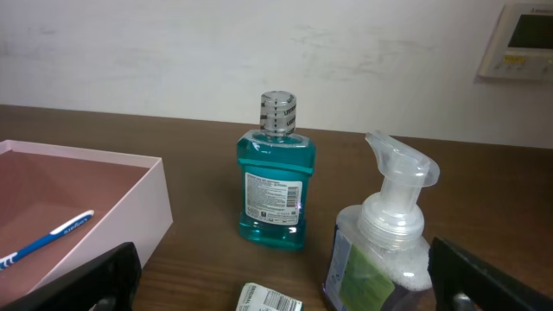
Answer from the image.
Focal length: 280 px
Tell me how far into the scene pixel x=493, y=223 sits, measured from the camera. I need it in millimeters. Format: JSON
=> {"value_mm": 378}
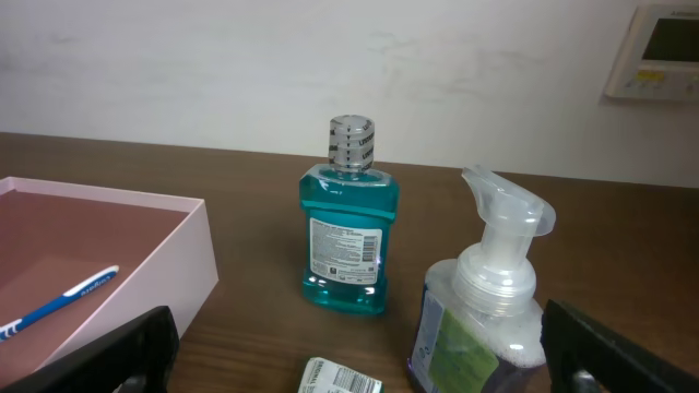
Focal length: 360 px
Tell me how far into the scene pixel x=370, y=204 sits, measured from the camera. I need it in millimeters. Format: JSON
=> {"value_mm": 258}
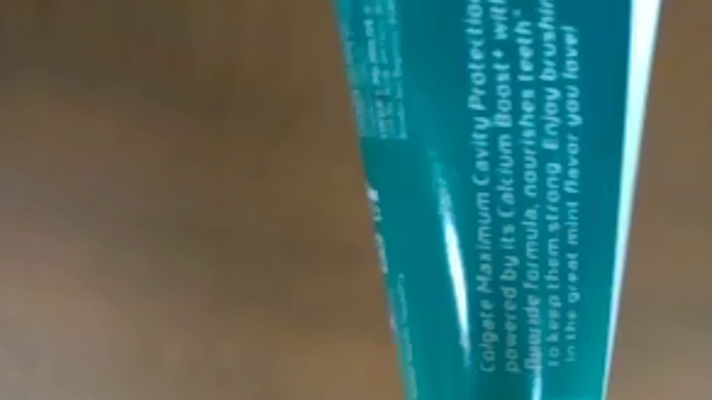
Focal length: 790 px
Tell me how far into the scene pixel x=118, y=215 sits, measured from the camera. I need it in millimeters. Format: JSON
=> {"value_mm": 166}
